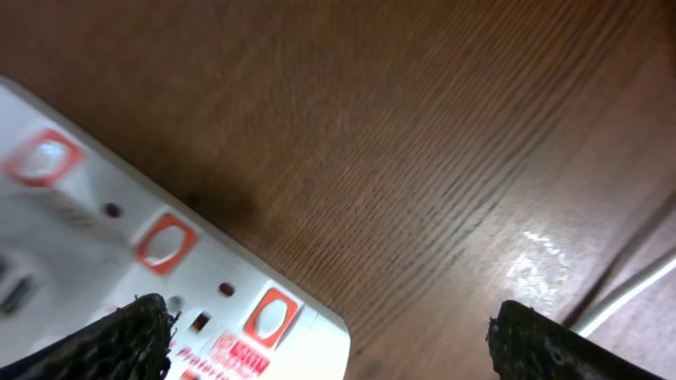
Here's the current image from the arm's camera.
Taking pixel (549, 350) as the reference, pixel (230, 354) is farther away by 73 millimeters.
Comparing how far pixel (139, 295) and pixel (427, 150) are from the camera, the farther is pixel (427, 150).
The estimated depth of pixel (520, 103) from the camera is 189 millimeters.
